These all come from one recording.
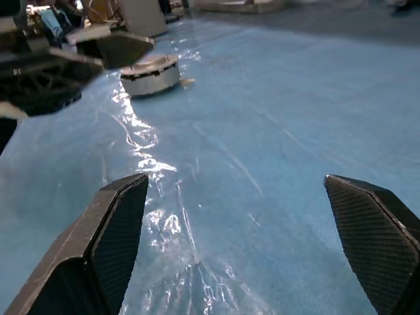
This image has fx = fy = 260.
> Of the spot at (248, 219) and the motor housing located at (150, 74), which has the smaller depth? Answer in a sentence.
Out of the spot at (248, 219) and the motor housing located at (150, 74), closest to the camera is the spot at (248, 219).
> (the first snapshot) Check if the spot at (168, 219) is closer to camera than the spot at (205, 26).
yes
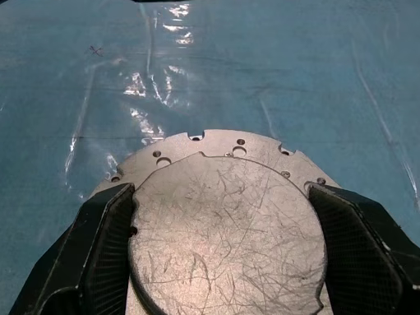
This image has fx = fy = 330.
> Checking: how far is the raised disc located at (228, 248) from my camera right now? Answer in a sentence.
Measured from the camera, the raised disc located at (228, 248) is 8.3 centimetres away.
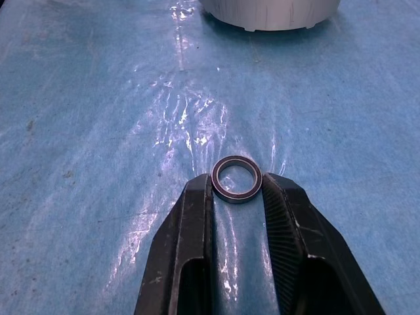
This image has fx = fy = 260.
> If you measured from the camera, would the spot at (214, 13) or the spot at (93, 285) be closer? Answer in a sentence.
When the spot at (214, 13) and the spot at (93, 285) are compared by distance to the camera, the closer is the spot at (93, 285).
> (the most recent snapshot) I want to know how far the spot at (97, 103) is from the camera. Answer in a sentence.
The depth of the spot at (97, 103) is 12.9 centimetres.
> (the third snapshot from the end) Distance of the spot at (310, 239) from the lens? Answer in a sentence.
From where the picture was taken, the spot at (310, 239) is about 14.4 centimetres away.
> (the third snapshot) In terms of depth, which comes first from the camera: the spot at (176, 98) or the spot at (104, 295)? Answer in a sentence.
Depth-wise, of the spot at (176, 98) and the spot at (104, 295), the nearer is the spot at (104, 295).
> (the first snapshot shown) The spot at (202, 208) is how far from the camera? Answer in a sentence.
The depth of the spot at (202, 208) is 18.1 centimetres.
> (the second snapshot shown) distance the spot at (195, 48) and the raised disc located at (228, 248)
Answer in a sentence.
The distance of the spot at (195, 48) from the raised disc located at (228, 248) is about 16.3 centimetres.
